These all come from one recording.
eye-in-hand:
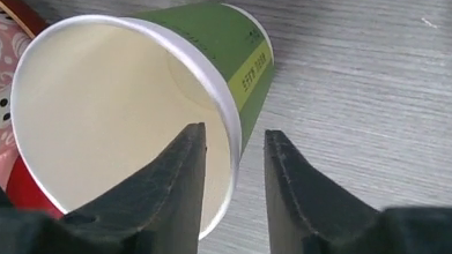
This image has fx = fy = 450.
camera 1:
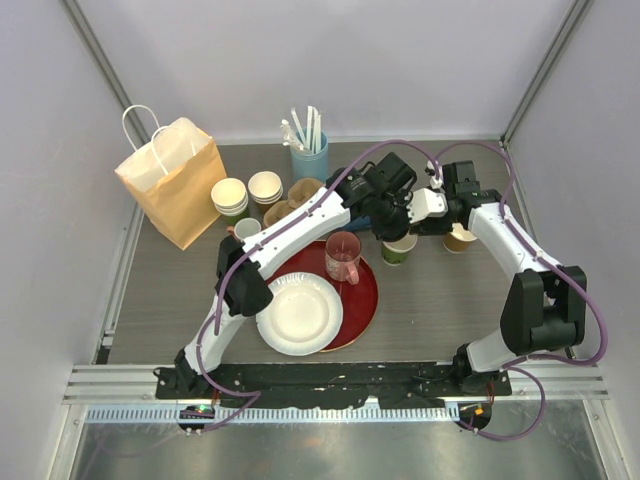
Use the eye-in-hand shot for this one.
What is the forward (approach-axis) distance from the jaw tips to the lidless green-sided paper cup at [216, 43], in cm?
3.7cm
